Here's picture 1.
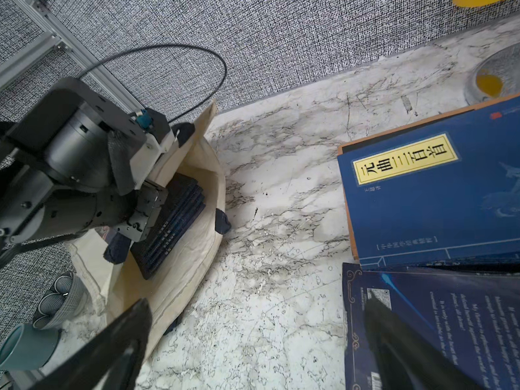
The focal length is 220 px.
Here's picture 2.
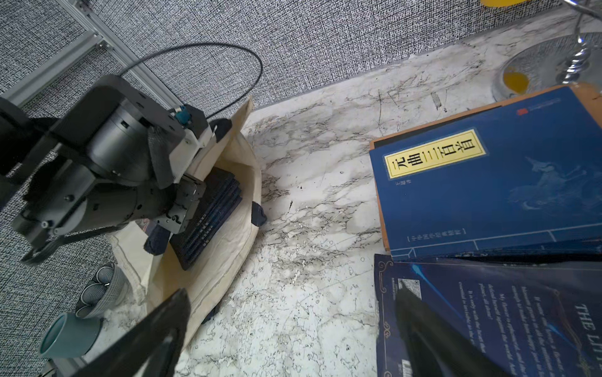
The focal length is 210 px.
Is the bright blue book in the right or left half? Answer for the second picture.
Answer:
right
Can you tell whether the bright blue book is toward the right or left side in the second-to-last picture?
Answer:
right
